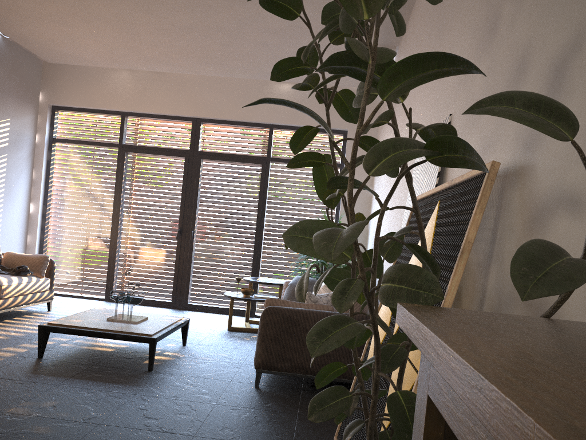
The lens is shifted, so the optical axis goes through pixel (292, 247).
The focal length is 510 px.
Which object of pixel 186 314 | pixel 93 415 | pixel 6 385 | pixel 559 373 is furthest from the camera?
pixel 186 314

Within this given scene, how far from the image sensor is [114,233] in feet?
25.5

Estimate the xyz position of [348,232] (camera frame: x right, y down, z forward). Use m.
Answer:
(0.10, -0.03, 0.92)

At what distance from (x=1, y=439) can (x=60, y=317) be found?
12.1ft

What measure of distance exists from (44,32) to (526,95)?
21.9 feet

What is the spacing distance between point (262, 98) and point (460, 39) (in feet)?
7.10

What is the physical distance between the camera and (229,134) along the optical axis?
25.3 ft

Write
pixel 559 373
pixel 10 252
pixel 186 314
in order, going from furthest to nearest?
pixel 186 314
pixel 10 252
pixel 559 373

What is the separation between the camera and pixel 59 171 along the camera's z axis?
7.88 meters

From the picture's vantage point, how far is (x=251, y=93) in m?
7.50

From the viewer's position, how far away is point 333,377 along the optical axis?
5.62 feet

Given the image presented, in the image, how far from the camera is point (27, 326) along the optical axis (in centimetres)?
557

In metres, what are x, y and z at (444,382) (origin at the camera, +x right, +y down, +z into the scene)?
(0.22, 0.20, 0.74)

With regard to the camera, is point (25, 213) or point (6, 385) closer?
point (6, 385)

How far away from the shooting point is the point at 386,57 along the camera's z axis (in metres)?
1.08

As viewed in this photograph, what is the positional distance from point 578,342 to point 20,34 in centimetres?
726

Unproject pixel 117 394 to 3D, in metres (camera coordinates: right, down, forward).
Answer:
(-1.28, 1.07, 3.70)

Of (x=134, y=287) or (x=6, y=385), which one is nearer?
(x=6, y=385)

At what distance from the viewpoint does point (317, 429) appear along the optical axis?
3410 mm

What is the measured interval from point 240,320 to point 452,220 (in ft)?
18.1

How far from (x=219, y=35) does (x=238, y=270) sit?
3.41m

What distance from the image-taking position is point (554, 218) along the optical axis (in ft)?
4.52

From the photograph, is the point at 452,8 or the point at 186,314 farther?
the point at 186,314
